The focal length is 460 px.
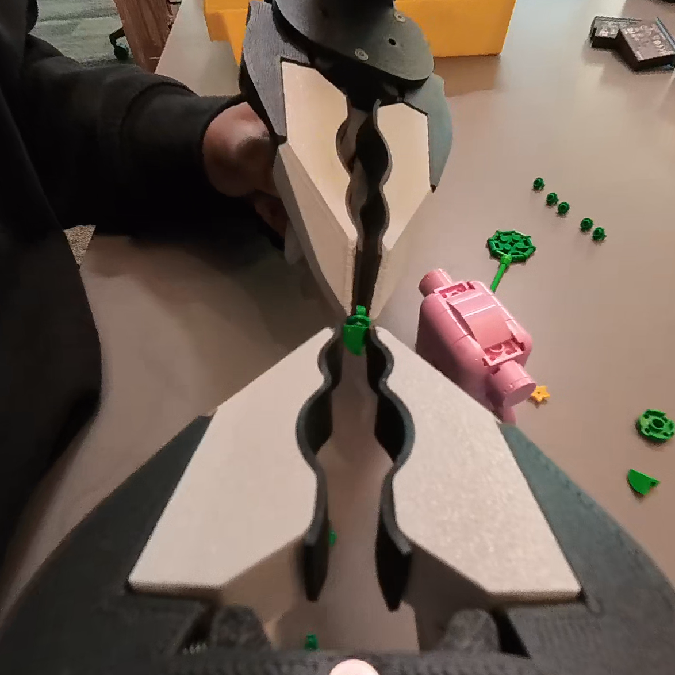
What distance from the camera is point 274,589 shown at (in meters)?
0.066

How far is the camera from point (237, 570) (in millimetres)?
64

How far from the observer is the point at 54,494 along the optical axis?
0.698 ft

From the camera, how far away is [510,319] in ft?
0.647

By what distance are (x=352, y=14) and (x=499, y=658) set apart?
231 mm

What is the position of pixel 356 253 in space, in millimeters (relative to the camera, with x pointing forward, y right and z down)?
(157, 7, -27)

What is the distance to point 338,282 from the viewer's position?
155 millimetres

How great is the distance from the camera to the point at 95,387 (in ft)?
0.792

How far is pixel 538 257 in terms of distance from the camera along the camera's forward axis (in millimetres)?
291

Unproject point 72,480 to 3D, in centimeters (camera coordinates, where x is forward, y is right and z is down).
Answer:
(21.6, -12.2, 6.8)

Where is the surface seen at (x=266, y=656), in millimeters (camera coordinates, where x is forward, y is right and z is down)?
(51, -8, 37)

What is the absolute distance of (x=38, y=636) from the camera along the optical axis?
57 mm

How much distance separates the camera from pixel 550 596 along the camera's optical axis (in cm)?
6.0
